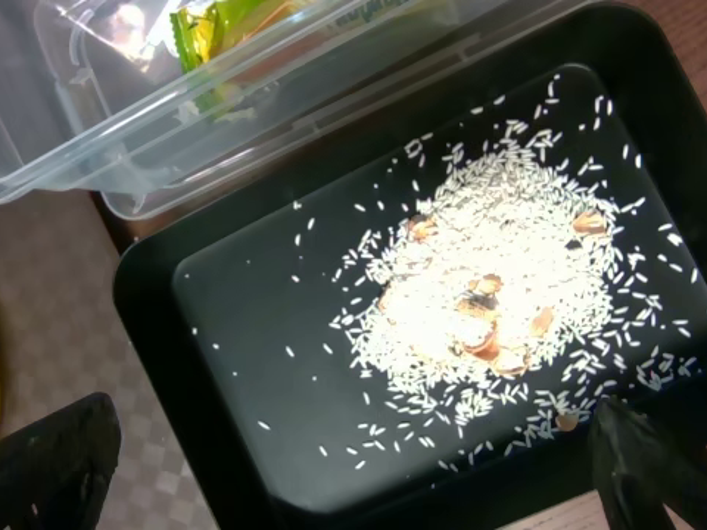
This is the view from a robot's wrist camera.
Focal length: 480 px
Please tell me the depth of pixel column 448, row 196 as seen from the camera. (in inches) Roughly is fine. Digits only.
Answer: 10
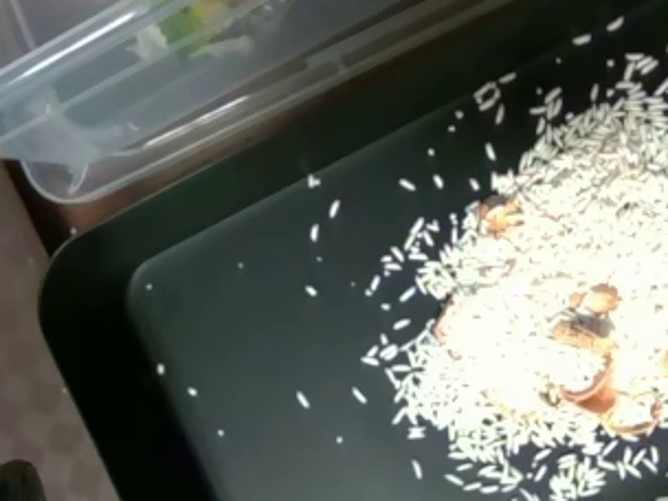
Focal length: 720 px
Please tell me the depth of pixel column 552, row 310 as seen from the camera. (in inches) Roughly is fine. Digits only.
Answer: 9
